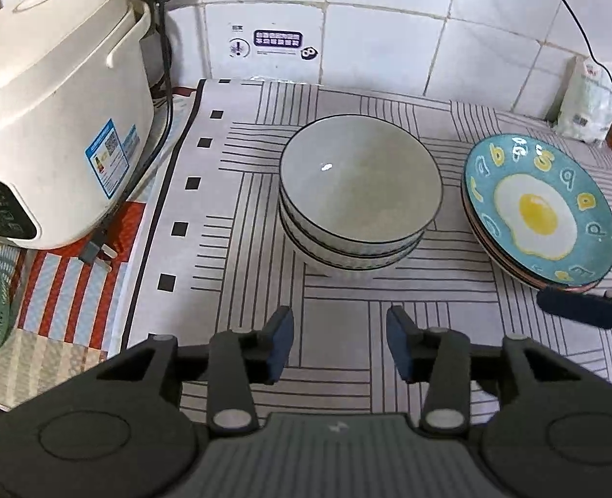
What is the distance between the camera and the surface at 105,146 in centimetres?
28.2 centimeters
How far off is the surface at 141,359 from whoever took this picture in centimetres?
8.8 centimeters
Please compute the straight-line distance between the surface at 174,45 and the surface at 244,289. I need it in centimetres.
34.0 centimeters
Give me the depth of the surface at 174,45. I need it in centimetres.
40.5 centimeters
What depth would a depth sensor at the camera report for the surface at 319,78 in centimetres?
45.1 centimeters
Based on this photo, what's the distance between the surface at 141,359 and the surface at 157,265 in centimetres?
24.6 centimeters
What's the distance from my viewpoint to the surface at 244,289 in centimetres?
30.9 centimeters
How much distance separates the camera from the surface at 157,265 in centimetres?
31.6 centimeters
